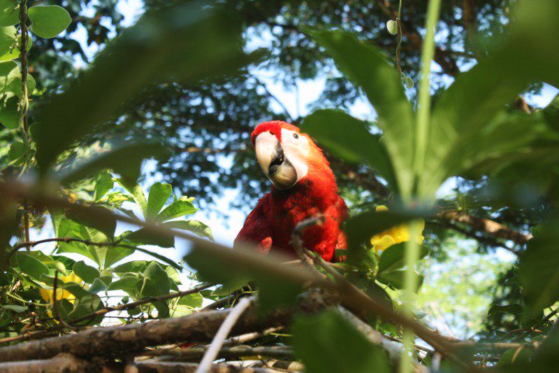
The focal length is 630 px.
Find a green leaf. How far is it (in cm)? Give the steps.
Location: (376, 94)
Opposite edges: (340, 31), (410, 186)
Span in the image = sqrt((410 - 340)**2 + (186 - 31)**2) = 170 px
Physical span ~ 10.0 cm
Depth = focal length * physical span / span in the image = 630 * 10.0 / 170 = 37.1 cm
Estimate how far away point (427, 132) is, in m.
0.364
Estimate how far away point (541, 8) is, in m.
0.326
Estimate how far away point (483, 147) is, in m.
0.356
